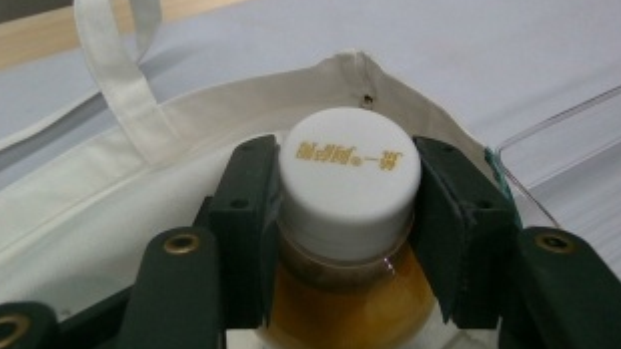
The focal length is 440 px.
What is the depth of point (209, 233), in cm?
7.3
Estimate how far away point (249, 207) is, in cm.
7.4
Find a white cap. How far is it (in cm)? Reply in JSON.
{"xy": [349, 167], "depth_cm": 9.2}
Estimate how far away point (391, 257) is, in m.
0.093
